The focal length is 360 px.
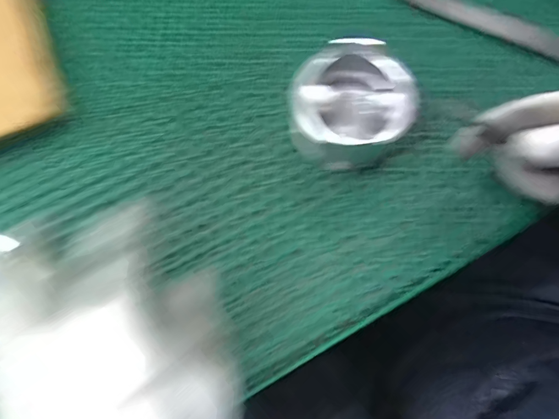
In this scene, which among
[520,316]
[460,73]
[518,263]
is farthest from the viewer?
[518,263]

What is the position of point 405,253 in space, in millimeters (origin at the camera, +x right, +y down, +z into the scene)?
(94, 33, 262)

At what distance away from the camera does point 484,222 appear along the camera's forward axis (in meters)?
0.265

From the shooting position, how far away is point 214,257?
0.892 feet

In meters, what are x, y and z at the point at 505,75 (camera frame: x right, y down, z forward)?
(0.191, -0.113, 0.291)

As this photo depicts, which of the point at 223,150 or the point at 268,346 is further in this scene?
the point at 223,150

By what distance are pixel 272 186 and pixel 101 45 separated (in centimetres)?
19.7

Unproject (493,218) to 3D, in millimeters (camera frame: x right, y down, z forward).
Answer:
(164, 7, 265)

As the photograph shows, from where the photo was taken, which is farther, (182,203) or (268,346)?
(182,203)

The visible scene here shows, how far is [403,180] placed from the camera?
0.907 feet

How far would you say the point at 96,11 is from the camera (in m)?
0.331

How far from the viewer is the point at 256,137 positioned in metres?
0.293

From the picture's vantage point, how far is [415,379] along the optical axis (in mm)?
367

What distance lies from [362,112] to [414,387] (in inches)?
11.17

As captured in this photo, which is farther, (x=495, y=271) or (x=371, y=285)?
(x=495, y=271)

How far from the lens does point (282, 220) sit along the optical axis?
276mm

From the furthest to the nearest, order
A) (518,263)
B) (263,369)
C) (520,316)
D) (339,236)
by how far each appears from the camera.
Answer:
(518,263) > (520,316) > (339,236) > (263,369)

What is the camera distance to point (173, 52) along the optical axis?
319 millimetres

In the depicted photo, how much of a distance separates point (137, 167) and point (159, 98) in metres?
0.063

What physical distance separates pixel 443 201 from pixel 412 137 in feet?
0.189

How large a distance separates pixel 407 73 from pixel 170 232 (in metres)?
0.208

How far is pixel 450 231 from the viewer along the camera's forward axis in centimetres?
26.4

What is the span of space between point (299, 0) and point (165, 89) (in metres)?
0.144
